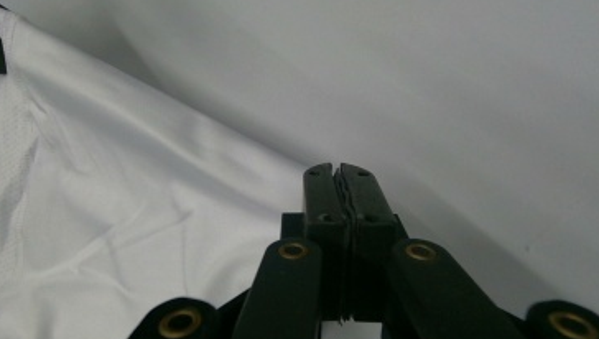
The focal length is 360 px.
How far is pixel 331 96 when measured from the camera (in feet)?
0.569

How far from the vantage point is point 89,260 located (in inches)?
6.73

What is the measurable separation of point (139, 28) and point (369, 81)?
0.179 meters

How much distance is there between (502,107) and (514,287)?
0.070m

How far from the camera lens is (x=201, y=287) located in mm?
145

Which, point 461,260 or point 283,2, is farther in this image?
point 283,2

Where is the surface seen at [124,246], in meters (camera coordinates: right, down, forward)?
(-0.083, 0.036, 0.168)

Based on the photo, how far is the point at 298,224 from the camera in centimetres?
8.6

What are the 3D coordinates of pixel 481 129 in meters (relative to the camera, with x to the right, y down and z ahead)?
(0.073, -0.016, 0.143)

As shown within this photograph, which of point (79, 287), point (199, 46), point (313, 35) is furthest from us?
point (199, 46)

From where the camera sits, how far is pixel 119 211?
17.5 cm

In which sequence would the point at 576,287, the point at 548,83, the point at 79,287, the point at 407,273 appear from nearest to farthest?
1. the point at 407,273
2. the point at 576,287
3. the point at 548,83
4. the point at 79,287

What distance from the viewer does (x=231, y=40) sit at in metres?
0.213

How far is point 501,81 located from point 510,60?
0.012 metres

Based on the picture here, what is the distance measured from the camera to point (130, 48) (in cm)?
24.4

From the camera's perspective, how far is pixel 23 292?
6.82 inches

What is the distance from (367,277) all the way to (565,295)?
7.9 cm

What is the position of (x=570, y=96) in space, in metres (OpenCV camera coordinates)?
(0.105, -0.029, 0.138)

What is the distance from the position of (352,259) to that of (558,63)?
13.2 cm

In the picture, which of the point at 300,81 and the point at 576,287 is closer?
the point at 576,287

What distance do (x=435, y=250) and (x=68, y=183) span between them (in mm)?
188

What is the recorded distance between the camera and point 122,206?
17.5 cm

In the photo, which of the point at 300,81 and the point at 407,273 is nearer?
the point at 407,273
